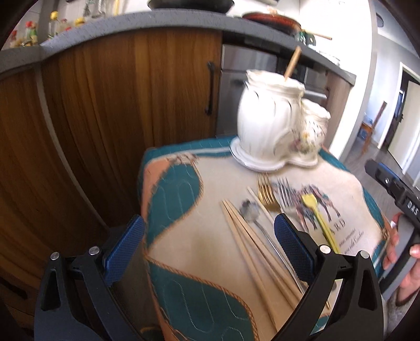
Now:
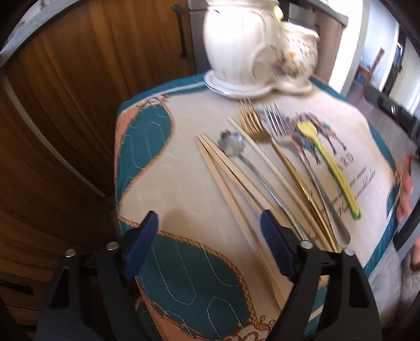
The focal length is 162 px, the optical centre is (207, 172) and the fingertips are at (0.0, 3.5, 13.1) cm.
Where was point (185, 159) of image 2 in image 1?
[212, 219]
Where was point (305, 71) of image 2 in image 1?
[315, 149]
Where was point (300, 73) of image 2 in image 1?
[310, 150]
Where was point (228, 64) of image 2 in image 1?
[256, 142]
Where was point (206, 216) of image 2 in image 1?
[226, 267]
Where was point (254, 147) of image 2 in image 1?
[266, 215]
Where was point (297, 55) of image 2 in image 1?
[310, 136]
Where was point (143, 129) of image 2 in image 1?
[175, 185]
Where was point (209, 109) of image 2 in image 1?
[232, 177]
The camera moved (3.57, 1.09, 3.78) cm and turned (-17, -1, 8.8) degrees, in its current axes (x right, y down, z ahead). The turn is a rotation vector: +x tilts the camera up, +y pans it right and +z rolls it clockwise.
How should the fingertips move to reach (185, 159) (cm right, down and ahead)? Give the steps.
In image 1: (212, 219)
Lens distortion: small
Without the rotation = (212, 219) rotated by (17, 1, -8.8) degrees = (218, 168)
Shift in x = 218 − 185 = 33 px
Pixels from centre = 218 − 207 = 11 px
Depth = (focal length × move right − pixels from centre × move ahead) ÷ shift = (162 × 3.57 − 11 × 3.78) ÷ 33 = (578.34 − 41.58) ÷ 33 = 536.76 ÷ 33 = 16.3 cm
Right of the camera = (x − centre x) × depth ÷ focal length = (185 − 207) × 16.3 ÷ 162 = -2.2 cm
Down from the camera = (y − centre y) × depth ÷ focal length = (159 − 172) × 16.3 ÷ 162 = -1.3 cm
Offset = (right, down, depth) − fingertips = (-2.2, -1.3, 16.3) − (0.0, 3.5, 13.1) = (-2.2, -4.8, 3.2) cm
Between the fingers? no
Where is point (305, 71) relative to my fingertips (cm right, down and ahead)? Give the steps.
In image 1: (315, 149)
Lens distortion: too large to triangulate
Depth by eye ≈ 16.6 cm
Right of the camera ≈ 14.0 cm
Down from the camera ≈ -14.4 cm
Offset = (right, down, depth) − fingertips = (14.0, -14.4, 16.6) − (0.0, 3.5, 13.1) = (14.0, -17.9, 3.5) cm
Between the fingers? no
